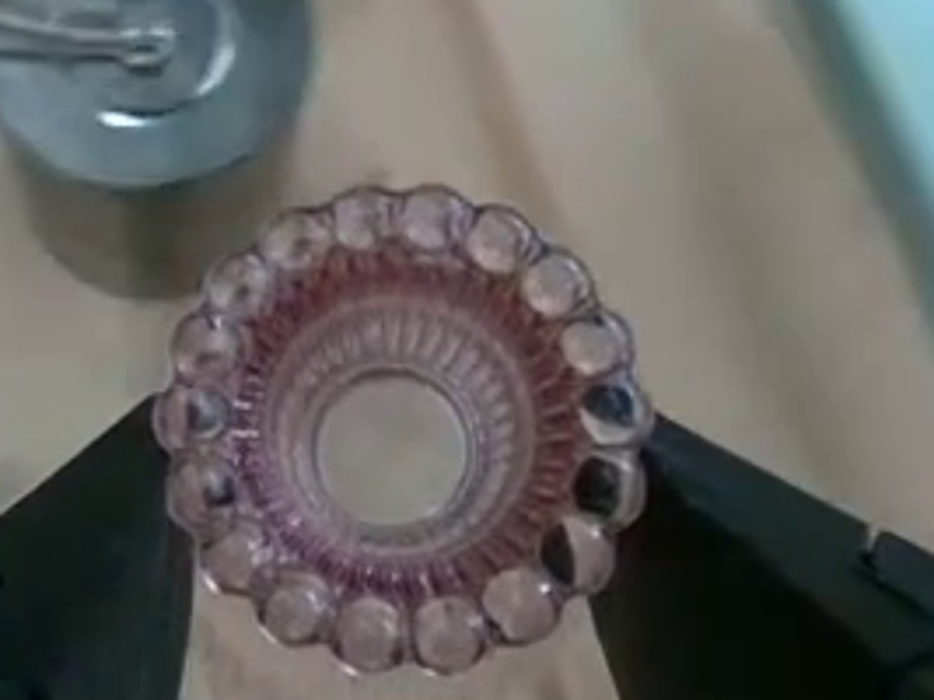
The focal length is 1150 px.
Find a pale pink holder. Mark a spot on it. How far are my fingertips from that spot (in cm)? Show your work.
Where the fingertips would meet: pixel (411, 460), depth ≈ 10.9 cm
Pale pink holder: pixel (411, 285), depth ≈ 10.9 cm
Ahead = object depth − fingertip depth = 10.9 − 10.9 = 0.0 cm
Right of the fingertips ≈ 0.0 cm
Down from the fingertips ≈ -1.7 cm
Distance = √(ahead² + right² + down²) = √(0.0² + 0.0² + (-1.7)²) = 1.7 cm
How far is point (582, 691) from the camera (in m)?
0.300
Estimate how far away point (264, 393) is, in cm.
11.0
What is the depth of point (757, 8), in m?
0.364
